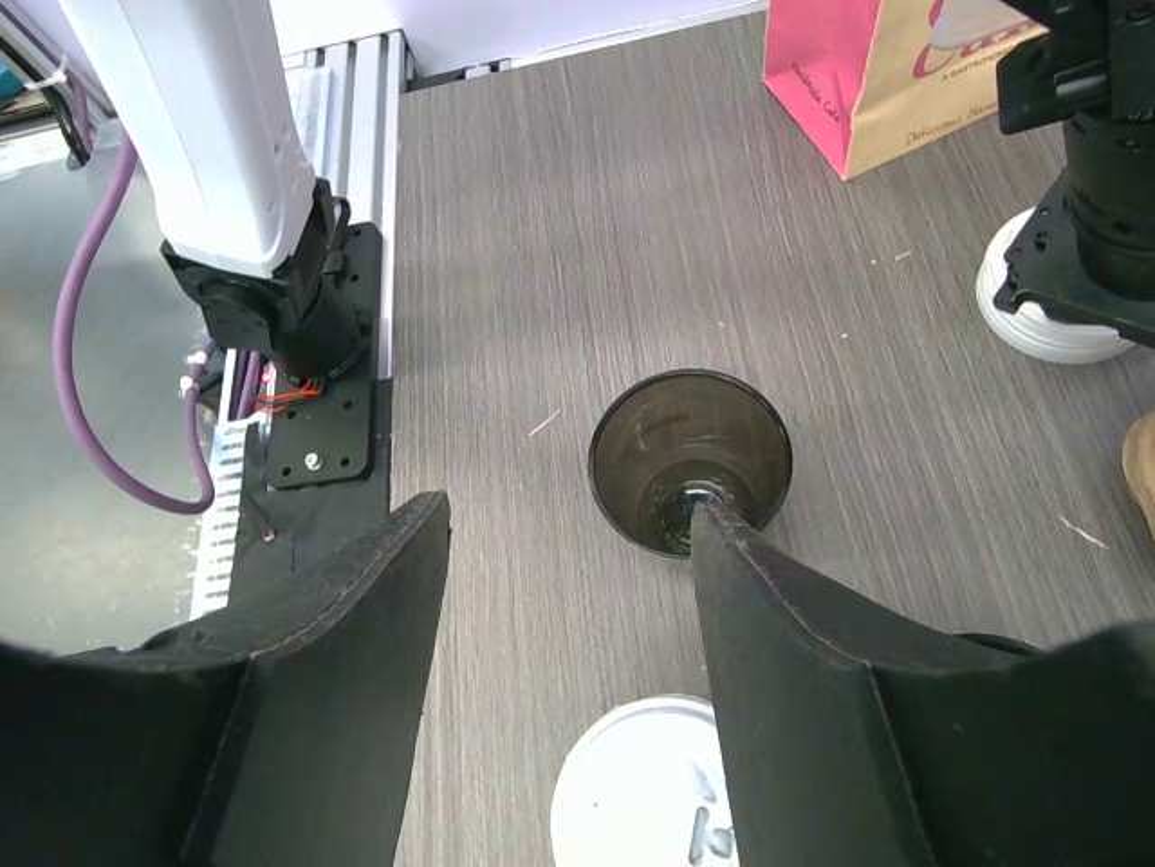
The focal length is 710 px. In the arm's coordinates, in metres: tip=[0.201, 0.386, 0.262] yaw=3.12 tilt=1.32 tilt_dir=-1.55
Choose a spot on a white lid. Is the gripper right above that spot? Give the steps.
White lid: at (639, 795)
Where the gripper would land: (651, 667)
Offset right in the picture: about 0.001 m
Offset up in the picture: about -0.057 m
Picture right, in the arm's axes = (cos(yaw), sin(yaw)) = (cos(3.12), sin(3.12)) = (-1.000, 0.022)
Picture up, in the arm's axes = (-sin(yaw), cos(yaw)) = (-0.022, -1.000)
Move = offset right * picture right + offset up * picture up = 0.001 * (-1.000, 0.022) + (-0.057) * (-0.022, -1.000) = (0.000, 0.057) m
Target = tip + move = (0.201, 0.386) + (0.000, 0.057) = (0.201, 0.443) m
Length of the move = sqrt(0.000^2 + 0.057^2) = 0.057 m
Lined up (within 0.02 m)? 0.057 >= 0.02, so no
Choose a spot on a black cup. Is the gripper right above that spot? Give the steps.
Black cup: at (688, 438)
Where the gripper would land: (651, 667)
Offset right in the picture: about 0.027 m
Offset up in the picture: about 0.109 m
Picture right, in the arm's axes = (cos(yaw), sin(yaw)) = (cos(3.12), sin(3.12)) = (-1.000, 0.022)
Picture up, in the arm's axes = (-sin(yaw), cos(yaw)) = (-0.022, -1.000)
Move = offset right * picture right + offset up * picture up = 0.027 * (-1.000, 0.022) + 0.109 * (-0.022, -1.000) = (-0.029, -0.108) m
Target = tip + move = (0.201, 0.386) + (-0.029, -0.108) = (0.172, 0.278) m
Length of the move = sqrt((-0.029)^2 + (-0.108)^2) = 0.112 m
Lined up (within 0.02 m)? 0.112 >= 0.02, so no
